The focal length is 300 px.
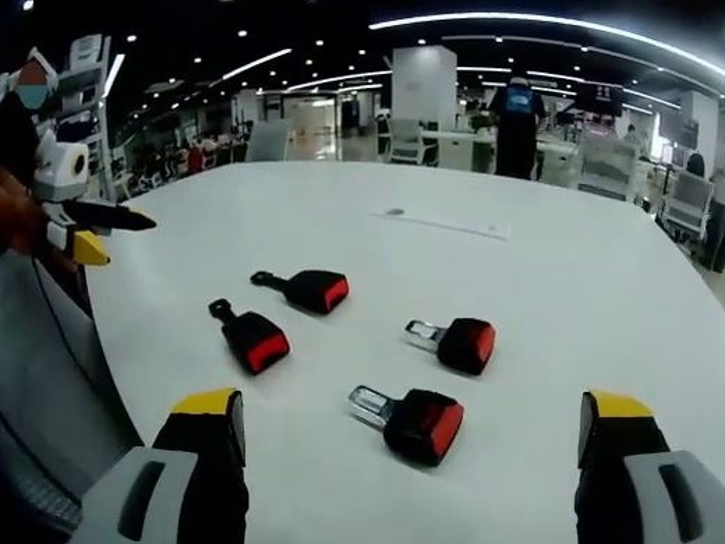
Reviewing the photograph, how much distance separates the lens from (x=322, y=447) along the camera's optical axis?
0.672 feet

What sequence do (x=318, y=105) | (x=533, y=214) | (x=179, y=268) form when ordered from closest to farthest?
(x=179, y=268) < (x=533, y=214) < (x=318, y=105)

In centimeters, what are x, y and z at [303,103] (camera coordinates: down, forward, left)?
(-383.2, 592.9, 147.1)

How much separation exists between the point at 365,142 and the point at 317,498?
615.7 centimetres

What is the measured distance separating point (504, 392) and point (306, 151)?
21.131ft

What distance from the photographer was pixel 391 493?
6.51 inches

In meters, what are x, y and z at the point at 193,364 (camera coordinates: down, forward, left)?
(0.105, 0.287, 0.198)

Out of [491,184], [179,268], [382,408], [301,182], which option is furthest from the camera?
[301,182]

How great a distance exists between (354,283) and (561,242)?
16.14 inches

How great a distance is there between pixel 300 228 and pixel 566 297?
52.4cm

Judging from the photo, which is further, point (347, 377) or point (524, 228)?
point (524, 228)

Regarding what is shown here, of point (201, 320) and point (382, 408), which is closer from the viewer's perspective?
point (382, 408)

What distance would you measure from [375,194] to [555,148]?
2729 millimetres

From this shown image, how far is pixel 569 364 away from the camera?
9.34 inches

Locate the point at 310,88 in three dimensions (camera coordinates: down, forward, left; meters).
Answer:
(-4.532, 6.274, 1.439)

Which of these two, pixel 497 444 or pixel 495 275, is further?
pixel 495 275

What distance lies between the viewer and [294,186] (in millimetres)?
999

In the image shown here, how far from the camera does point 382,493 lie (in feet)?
0.546

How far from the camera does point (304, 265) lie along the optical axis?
1.544 feet

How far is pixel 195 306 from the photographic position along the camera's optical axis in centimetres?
39.0

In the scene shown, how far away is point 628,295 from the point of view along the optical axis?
12.26 inches

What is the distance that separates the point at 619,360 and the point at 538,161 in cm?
311.1

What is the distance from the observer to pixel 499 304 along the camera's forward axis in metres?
0.340
